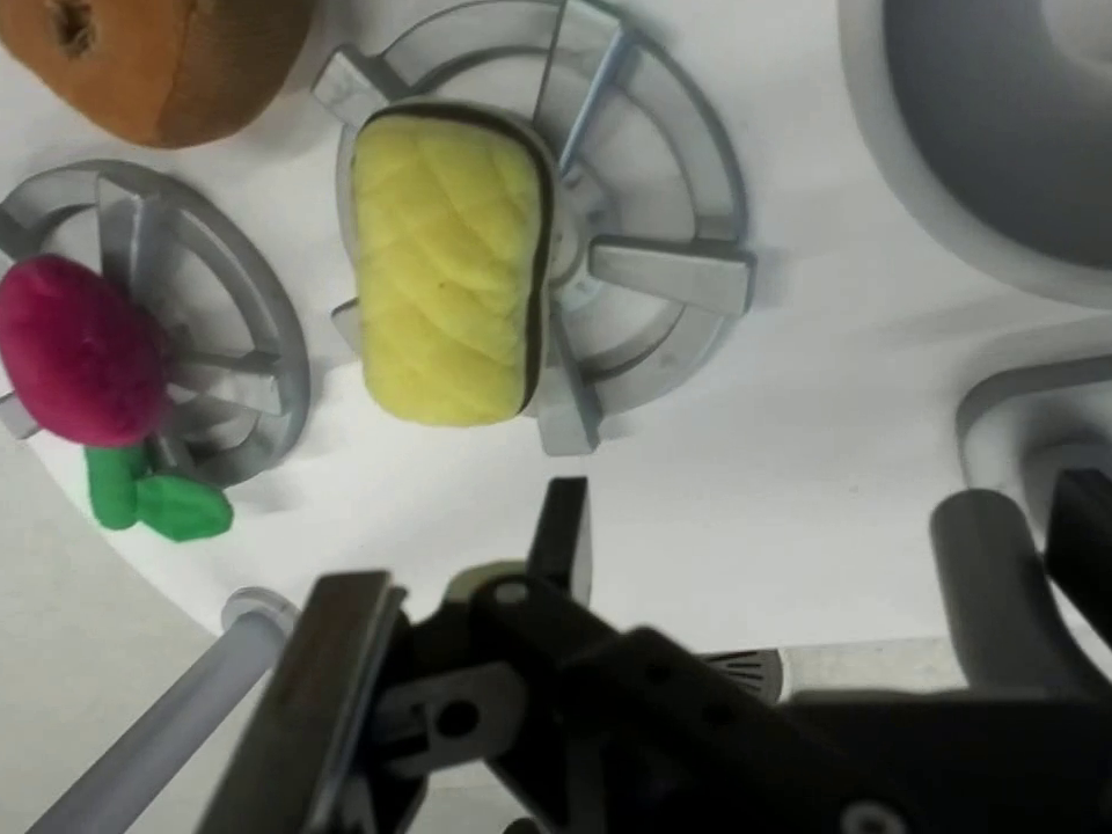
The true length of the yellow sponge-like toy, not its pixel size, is 9.1 cm.
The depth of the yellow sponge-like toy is 22.8 cm.
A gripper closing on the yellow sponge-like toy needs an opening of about 5.3 cm.
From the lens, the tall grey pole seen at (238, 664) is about 38.6 cm away.
